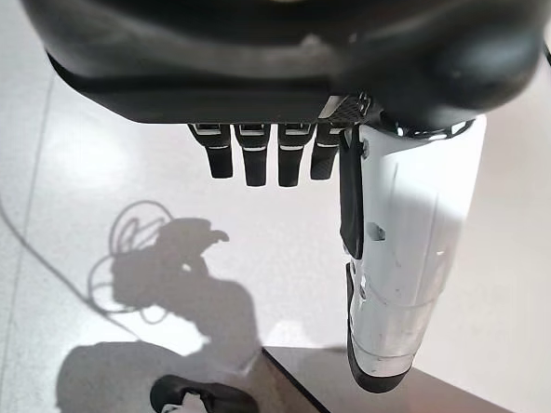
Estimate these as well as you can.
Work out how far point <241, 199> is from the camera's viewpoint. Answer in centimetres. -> 62.0cm or so.
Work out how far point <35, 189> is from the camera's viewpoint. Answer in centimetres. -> 50.3cm or so.
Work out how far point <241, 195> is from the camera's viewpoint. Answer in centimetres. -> 62.2cm or so.
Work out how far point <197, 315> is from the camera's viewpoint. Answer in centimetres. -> 53.8cm or so.
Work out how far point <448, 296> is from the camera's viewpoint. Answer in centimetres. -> 68.9cm or so.
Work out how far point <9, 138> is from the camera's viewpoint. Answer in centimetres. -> 50.9cm or so.
